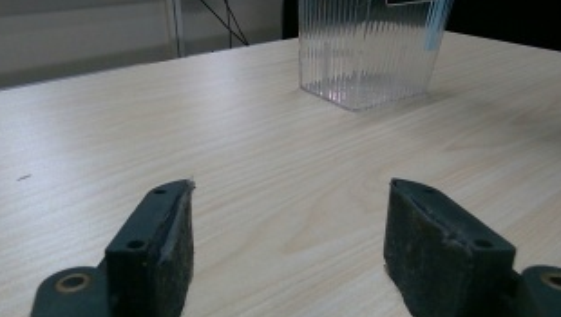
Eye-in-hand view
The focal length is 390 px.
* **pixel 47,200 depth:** 0.218 m
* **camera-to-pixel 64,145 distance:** 0.276 m
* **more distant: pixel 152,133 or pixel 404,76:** pixel 404,76
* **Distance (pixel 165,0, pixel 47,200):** 1.466 m
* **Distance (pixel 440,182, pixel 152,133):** 0.206 m
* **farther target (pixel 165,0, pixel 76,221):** pixel 165,0
